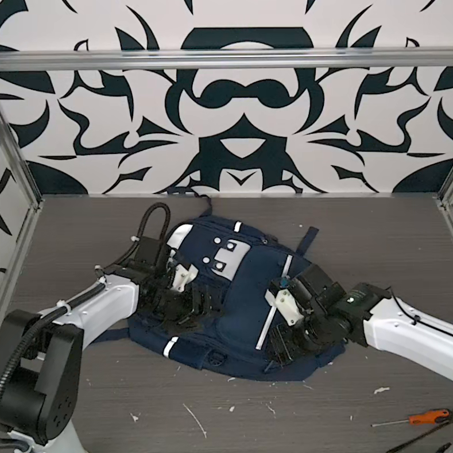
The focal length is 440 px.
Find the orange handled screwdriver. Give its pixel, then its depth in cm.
(418, 419), 83.5 cm
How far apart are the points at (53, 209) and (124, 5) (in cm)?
60.9
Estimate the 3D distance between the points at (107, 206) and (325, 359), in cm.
74.6
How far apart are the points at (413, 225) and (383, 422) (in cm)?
58.5
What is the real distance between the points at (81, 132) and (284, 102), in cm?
52.6
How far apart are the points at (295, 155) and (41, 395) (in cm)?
92.0
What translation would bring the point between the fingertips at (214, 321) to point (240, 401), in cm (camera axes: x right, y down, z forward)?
5.2, 15.8, -1.9
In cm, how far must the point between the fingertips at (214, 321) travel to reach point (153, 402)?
20.7
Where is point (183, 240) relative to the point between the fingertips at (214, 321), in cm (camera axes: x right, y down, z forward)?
-7.6, -16.6, 13.5
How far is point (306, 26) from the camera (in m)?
0.92
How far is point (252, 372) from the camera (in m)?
0.87
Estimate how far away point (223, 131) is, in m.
1.13
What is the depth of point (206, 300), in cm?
82.2
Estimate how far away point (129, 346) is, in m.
0.93
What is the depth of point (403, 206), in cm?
124.8
